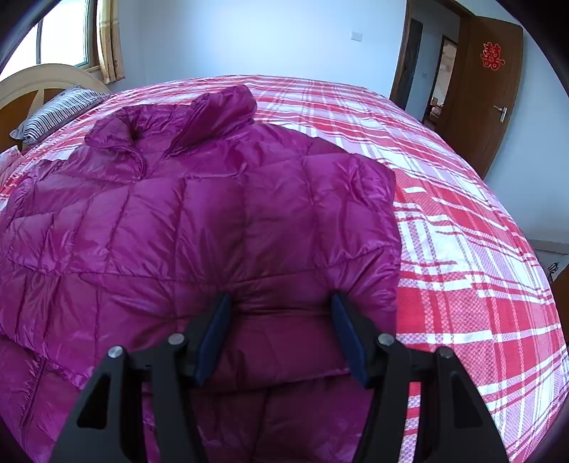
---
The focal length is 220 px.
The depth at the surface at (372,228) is 126 mm.
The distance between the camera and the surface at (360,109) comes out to 448 mm.
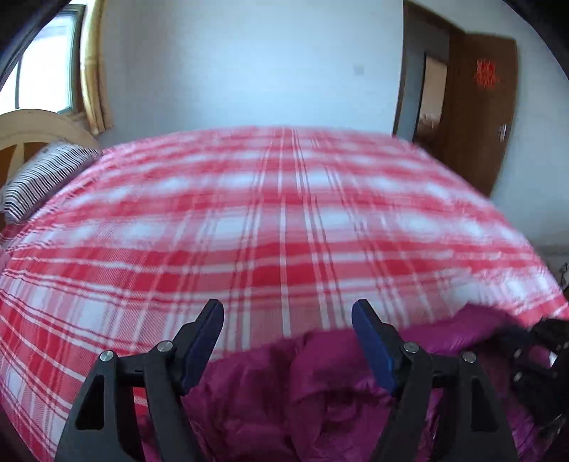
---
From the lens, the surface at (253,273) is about 245 mm away.
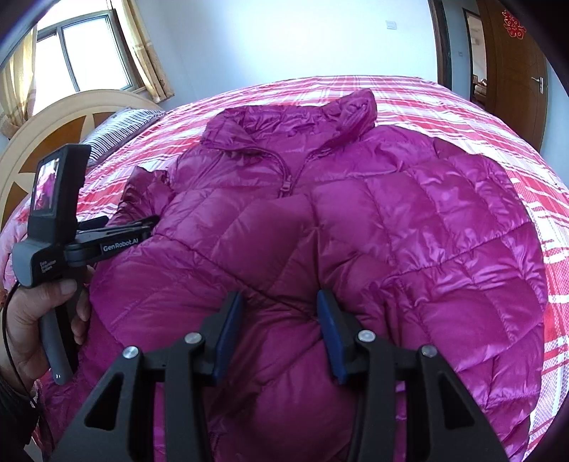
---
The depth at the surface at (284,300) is 113 mm.
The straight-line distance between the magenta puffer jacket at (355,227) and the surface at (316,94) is 543 mm.
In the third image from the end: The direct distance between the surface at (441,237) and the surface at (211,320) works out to 193 mm.
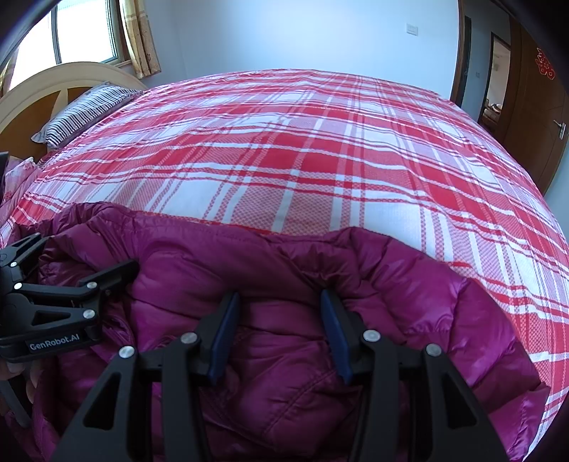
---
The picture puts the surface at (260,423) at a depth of 73 mm.
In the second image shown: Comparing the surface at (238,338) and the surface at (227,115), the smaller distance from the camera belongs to the surface at (238,338).
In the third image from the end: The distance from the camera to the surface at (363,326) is 92 mm.
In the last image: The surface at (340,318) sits 87 mm from the camera.
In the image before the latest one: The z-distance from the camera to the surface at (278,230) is 134 mm.
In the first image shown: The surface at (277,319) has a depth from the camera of 107 mm.
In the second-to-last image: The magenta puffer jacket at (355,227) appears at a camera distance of 129 mm.
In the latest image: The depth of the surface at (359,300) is 104 mm.
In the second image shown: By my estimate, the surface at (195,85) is 1346 mm from the camera.
